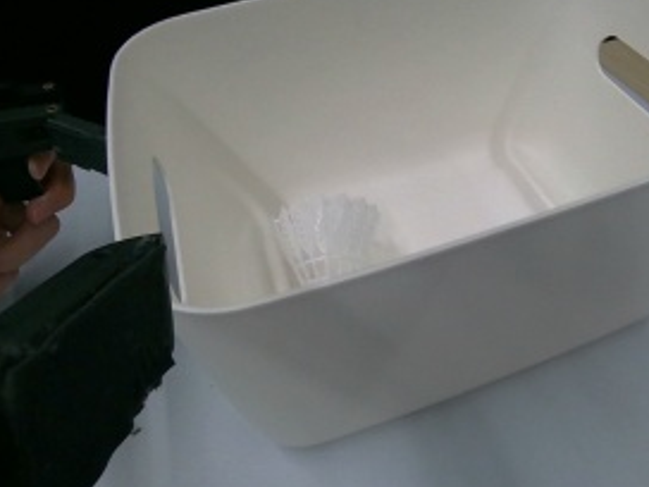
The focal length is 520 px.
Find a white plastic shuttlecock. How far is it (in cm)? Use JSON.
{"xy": [325, 227], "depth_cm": 34.3}
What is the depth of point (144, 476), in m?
0.256
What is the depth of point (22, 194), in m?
0.259
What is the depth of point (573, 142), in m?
0.335
